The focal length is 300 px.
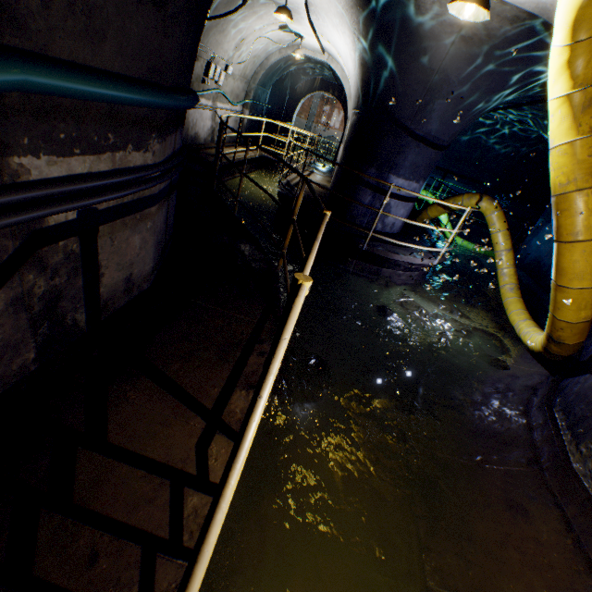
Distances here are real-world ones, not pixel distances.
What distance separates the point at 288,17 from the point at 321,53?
5761mm

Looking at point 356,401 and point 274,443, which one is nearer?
point 274,443

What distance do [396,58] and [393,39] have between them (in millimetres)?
302

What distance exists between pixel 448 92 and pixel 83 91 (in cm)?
627

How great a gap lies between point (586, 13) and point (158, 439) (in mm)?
4642

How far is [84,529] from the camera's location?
1587mm

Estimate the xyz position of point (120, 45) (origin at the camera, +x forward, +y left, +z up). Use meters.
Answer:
(1.58, 0.94, 1.34)

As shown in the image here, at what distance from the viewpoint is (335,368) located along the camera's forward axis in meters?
4.21

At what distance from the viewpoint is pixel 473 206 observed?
7660 mm

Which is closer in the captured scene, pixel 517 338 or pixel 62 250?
pixel 62 250

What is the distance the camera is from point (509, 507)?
288cm

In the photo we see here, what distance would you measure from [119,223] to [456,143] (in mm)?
14929

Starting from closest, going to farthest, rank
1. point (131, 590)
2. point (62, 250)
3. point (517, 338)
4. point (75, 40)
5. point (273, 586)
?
1. point (75, 40)
2. point (131, 590)
3. point (62, 250)
4. point (273, 586)
5. point (517, 338)

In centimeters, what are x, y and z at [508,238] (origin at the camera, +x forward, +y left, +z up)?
(730, -524, 143)

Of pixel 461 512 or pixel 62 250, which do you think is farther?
pixel 461 512

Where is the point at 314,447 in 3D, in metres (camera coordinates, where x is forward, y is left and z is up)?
(3.11, -0.20, -1.59)

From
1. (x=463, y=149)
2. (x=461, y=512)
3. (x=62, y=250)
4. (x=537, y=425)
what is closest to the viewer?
(x=62, y=250)

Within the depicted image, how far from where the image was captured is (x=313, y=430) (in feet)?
10.7

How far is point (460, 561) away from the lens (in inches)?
97.7

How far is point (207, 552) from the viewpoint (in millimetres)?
780

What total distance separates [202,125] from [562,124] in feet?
31.4

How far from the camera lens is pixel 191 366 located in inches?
88.9

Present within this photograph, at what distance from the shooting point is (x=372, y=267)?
21.6 ft
